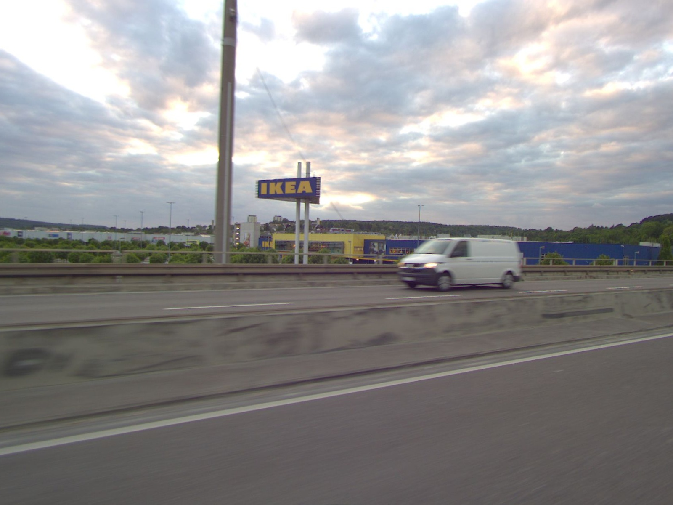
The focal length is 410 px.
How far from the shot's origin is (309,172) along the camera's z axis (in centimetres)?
7216

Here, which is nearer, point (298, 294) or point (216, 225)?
point (298, 294)

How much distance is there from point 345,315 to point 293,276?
9.94 m

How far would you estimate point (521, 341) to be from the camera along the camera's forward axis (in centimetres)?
687

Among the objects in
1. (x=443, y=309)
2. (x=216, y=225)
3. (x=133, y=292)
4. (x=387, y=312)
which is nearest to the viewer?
(x=387, y=312)

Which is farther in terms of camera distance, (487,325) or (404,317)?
(487,325)

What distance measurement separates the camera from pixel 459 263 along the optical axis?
579 inches

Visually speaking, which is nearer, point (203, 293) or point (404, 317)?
point (404, 317)

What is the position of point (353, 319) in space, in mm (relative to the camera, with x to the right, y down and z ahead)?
(256, 928, 6002)

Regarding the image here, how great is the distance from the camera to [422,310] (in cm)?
663

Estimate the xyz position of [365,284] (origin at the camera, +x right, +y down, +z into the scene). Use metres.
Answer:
(1.18, 1.22, 16.61)

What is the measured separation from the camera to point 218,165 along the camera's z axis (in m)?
19.3

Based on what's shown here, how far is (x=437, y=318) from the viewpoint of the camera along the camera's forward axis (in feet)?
22.2

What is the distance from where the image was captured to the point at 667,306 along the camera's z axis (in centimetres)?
1079

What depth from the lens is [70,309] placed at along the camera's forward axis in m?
8.44

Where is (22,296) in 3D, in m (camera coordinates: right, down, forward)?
(-7.94, 1.06, 10.56)

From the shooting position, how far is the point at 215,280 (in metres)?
14.2

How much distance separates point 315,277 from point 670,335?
36.1 feet

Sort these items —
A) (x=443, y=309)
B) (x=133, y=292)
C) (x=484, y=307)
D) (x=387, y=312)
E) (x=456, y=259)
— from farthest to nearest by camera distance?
(x=456, y=259) > (x=133, y=292) > (x=484, y=307) > (x=443, y=309) > (x=387, y=312)

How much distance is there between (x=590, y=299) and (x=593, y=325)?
2.60 ft

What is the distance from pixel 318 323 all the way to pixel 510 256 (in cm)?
1268

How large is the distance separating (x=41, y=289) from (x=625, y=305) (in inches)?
589

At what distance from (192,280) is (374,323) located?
9.42m
